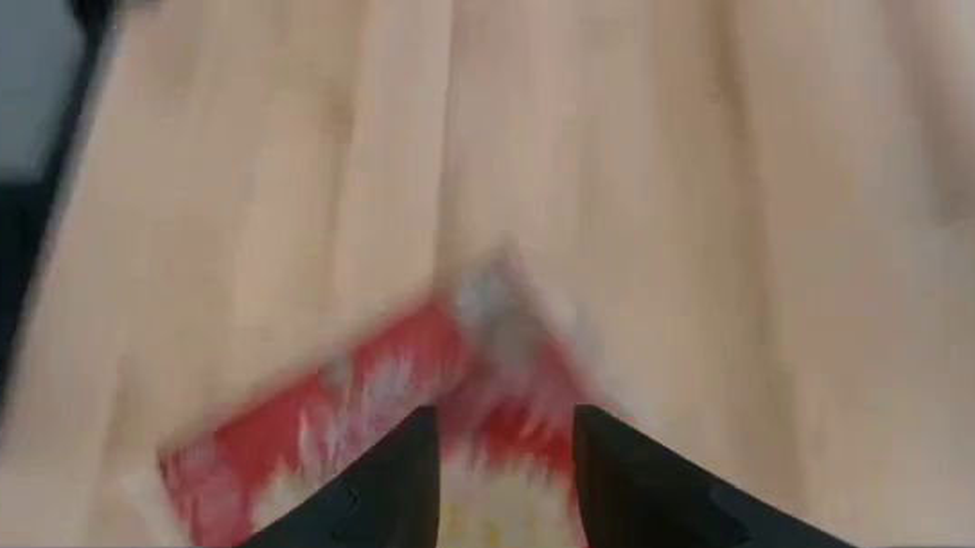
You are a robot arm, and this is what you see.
What's the forward offset of the popcorn bag at (x=467, y=356) from the fingertips along the tool axis? (in cm) Format: JSON
Answer: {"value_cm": 11.8}
Follow the gripper's pointing line: does it get within 2 cm of the popcorn bag at (x=467, y=356)? Format: JSON
Answer: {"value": false}
